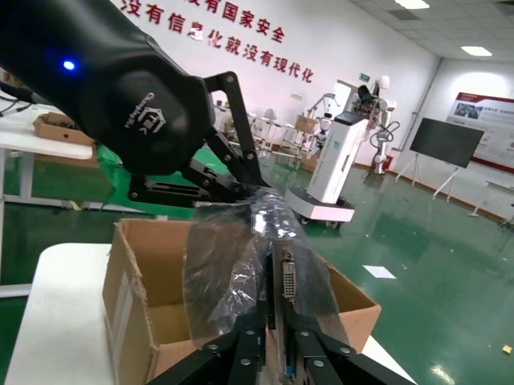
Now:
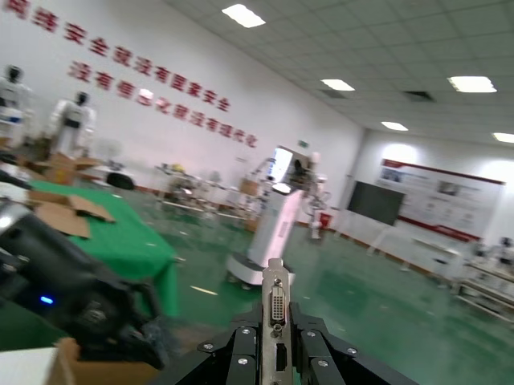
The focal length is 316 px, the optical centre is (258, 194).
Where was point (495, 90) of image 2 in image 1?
out of view
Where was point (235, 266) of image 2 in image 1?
[294, 201]
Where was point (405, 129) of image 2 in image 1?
[490, 54]
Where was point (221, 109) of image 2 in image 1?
[275, 40]
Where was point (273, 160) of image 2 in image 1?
[331, 96]
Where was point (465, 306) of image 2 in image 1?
out of view
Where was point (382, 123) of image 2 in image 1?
[462, 48]
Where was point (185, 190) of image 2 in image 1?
hidden
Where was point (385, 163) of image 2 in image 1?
[460, 97]
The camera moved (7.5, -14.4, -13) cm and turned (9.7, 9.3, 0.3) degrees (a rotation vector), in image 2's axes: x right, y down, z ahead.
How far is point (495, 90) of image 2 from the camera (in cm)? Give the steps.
Same point in image 1: out of view, so can't triangulate
Depth by eye: about 466.5 cm
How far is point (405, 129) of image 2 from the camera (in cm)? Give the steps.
Same point in image 1: (490, 54)
Lens distortion: small
With the camera's turn undone = (490, 54) rotated by (-9.7, -9.3, -0.3) degrees = (409, 123)
Disparity in y = 123 - 129 = -6 px, too small to triangulate
Depth by eye: about 747.6 cm
